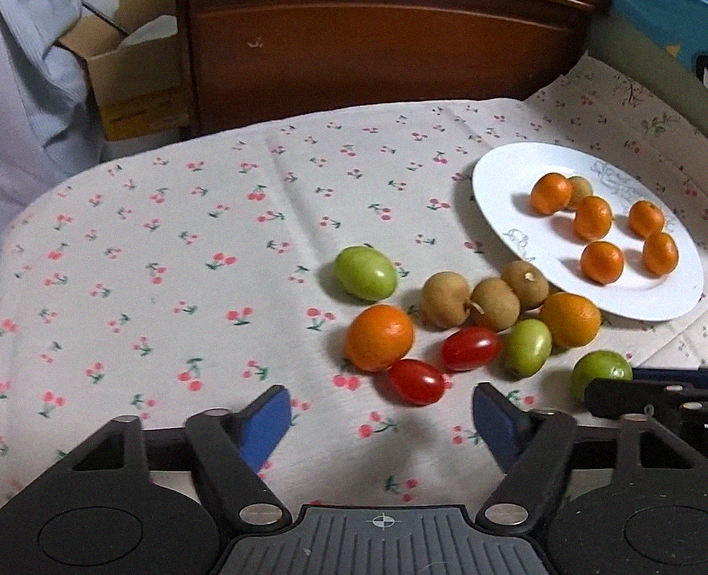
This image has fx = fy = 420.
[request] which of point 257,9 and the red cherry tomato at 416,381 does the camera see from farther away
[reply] point 257,9
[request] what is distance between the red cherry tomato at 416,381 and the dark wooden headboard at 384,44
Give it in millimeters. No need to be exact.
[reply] 347
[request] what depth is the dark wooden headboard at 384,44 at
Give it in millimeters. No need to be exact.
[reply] 375
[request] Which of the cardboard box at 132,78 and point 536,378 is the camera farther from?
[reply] cardboard box at 132,78
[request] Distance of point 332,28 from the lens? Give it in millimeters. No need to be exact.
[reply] 350
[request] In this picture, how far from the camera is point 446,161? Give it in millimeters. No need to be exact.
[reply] 336
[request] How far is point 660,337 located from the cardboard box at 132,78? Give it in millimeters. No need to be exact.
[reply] 607
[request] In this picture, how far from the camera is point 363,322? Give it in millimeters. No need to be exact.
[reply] 189
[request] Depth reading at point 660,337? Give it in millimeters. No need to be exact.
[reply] 219
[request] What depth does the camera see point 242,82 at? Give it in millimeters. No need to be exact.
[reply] 373
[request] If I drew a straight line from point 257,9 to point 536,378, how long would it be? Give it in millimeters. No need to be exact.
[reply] 376
